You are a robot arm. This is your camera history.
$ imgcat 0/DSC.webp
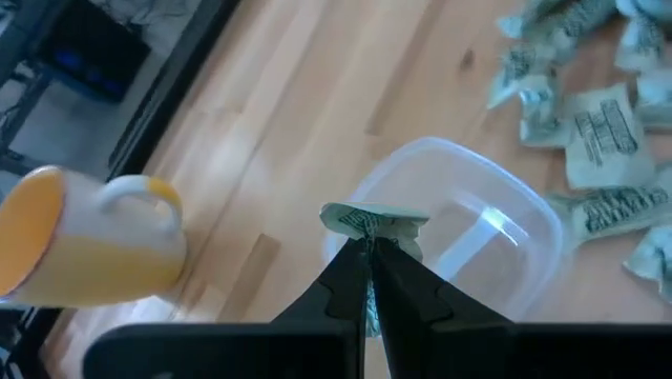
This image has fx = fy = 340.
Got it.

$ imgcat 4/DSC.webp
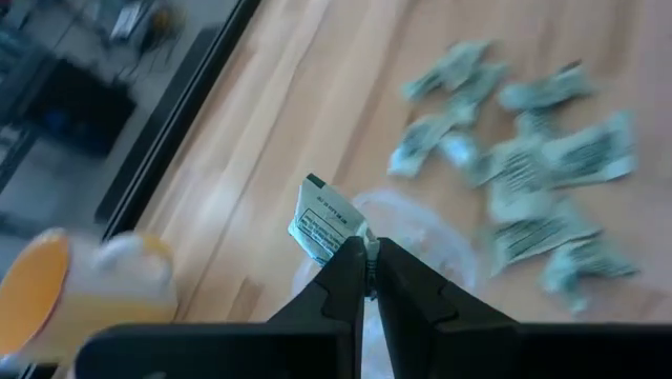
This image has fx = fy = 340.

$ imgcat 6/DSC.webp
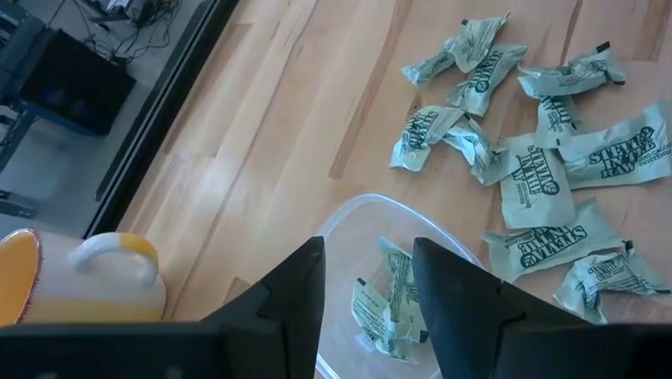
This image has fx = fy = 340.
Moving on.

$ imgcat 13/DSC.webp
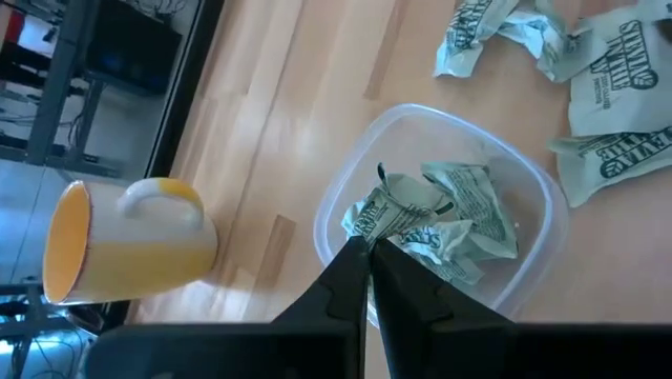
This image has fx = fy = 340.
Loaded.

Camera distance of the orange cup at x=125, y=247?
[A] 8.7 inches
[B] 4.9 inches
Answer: A
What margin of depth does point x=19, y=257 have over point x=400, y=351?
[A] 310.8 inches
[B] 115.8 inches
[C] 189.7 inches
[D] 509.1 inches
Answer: B
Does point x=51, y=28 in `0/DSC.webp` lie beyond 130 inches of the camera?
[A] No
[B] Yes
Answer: A
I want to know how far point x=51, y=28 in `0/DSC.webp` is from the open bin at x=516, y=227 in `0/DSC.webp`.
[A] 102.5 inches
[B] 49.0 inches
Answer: A
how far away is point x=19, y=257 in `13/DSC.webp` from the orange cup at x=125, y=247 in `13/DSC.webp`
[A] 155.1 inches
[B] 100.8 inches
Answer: A
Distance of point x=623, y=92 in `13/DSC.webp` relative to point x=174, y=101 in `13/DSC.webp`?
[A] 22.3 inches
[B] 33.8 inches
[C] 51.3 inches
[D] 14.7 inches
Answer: D
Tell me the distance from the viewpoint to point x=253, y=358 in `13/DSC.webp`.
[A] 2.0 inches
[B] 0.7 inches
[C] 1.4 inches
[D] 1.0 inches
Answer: C
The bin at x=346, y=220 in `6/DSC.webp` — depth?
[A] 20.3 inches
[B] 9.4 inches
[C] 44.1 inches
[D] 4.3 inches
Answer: B
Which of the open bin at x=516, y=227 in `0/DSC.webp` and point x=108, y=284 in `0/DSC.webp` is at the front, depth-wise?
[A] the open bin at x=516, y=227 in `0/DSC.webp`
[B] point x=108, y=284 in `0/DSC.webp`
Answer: A
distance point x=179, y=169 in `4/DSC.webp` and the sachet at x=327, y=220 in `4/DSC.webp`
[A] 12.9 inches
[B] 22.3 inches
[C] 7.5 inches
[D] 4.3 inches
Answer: A
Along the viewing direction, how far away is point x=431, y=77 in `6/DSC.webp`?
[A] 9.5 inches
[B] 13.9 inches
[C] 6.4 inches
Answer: A
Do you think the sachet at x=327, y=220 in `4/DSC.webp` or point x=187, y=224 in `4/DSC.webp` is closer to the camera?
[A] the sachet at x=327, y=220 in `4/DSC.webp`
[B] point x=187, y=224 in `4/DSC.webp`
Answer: A
